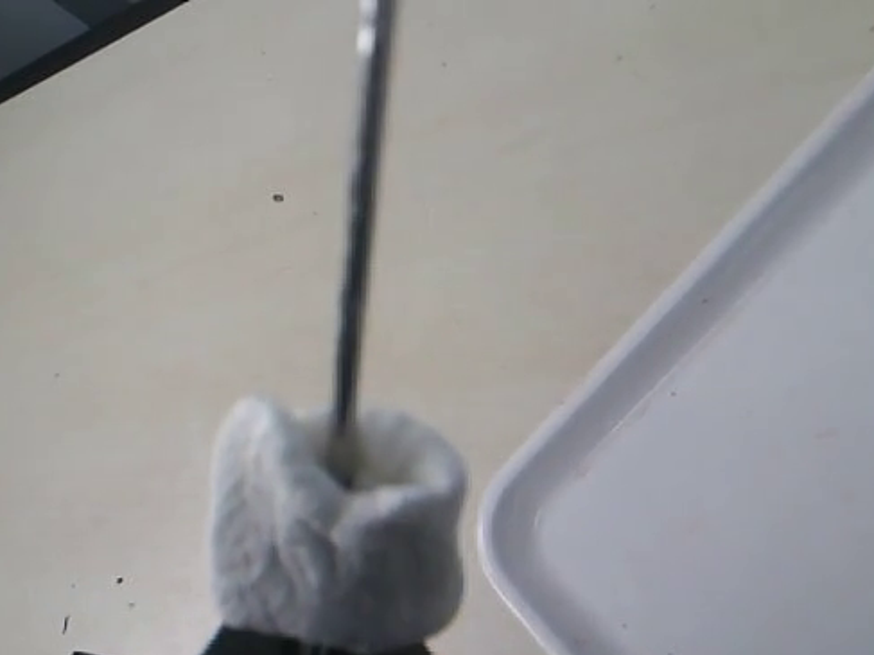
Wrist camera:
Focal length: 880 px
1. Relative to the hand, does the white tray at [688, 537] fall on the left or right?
Right, that's it.
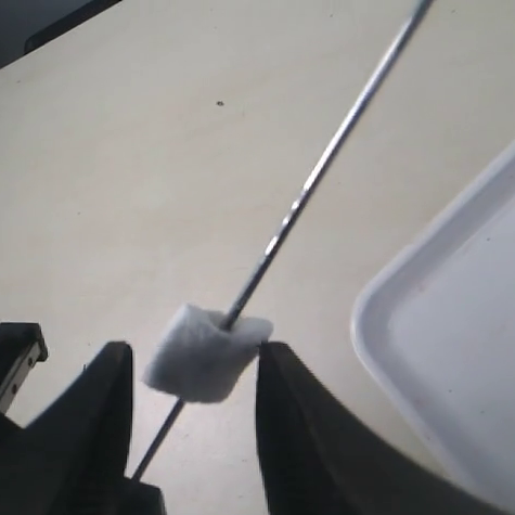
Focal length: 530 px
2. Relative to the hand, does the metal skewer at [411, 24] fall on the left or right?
Right, that's it.
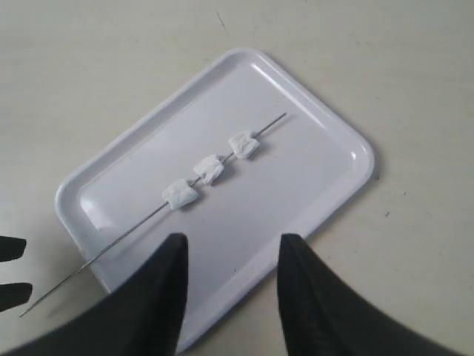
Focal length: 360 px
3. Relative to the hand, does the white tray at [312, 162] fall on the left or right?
Right, that's it.
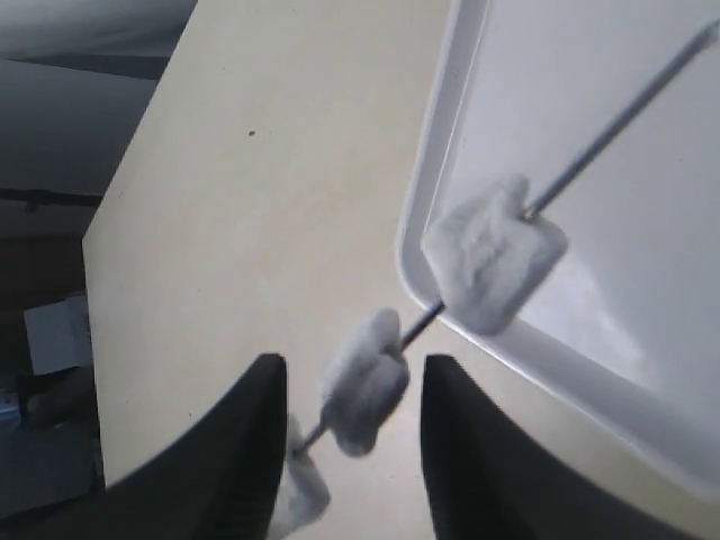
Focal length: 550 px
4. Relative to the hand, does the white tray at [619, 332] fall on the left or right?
Right, that's it.
